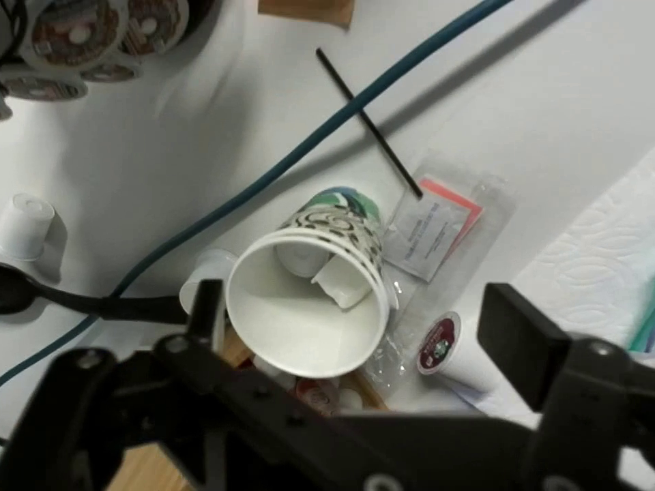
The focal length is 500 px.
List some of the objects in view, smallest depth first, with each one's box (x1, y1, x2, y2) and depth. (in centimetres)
1. coffee pod: [20, 0, 128, 72]; 21.7 cm
2. coffee pod: [81, 53, 142, 83]; 28.8 cm
3. paper cup: [279, 187, 383, 272]; 29.7 cm
4. paper cup: [227, 230, 390, 378]; 30.4 cm
5. coffee pod: [417, 312, 499, 393]; 34.2 cm
6. clear plastic packet: [363, 154, 516, 398]; 37.8 cm

